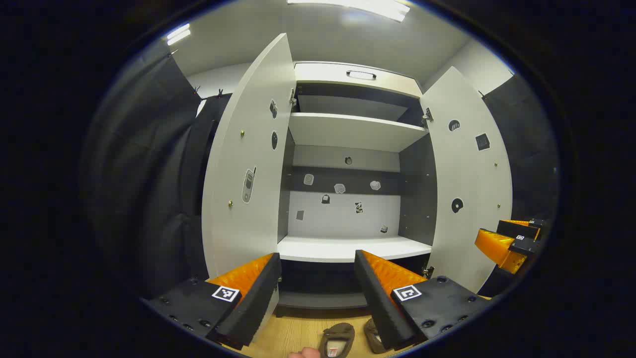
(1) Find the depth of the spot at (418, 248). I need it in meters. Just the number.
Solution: 0.382
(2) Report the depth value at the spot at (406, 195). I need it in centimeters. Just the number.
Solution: 62.2
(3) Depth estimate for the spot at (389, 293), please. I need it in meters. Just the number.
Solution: 0.066
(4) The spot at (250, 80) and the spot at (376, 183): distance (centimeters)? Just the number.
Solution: 69.8
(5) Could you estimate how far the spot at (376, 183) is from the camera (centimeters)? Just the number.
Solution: 72.4
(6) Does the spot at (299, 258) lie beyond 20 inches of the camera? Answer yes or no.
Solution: No
